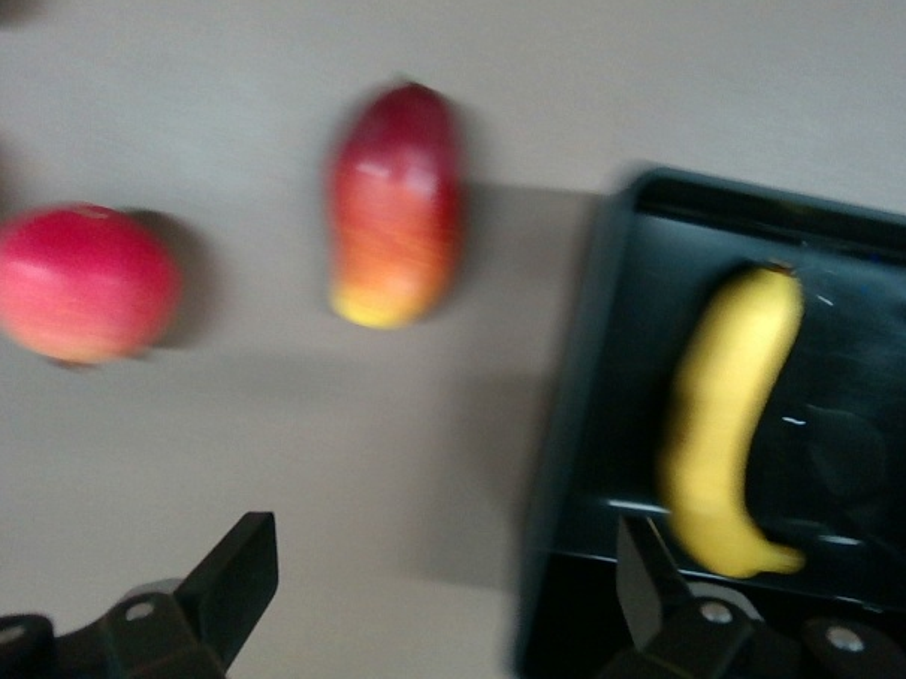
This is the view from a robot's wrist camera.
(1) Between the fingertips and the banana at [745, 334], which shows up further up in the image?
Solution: The banana at [745, 334]
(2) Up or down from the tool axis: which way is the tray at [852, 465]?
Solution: Down
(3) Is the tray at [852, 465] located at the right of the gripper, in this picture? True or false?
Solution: True
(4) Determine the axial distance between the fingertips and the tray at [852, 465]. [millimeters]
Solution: Approx. 186 mm
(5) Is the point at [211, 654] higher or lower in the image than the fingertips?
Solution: Lower
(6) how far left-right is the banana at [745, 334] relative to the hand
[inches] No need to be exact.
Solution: Right: 6 in
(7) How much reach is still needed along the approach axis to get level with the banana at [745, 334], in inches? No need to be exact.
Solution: Approx. 5 in
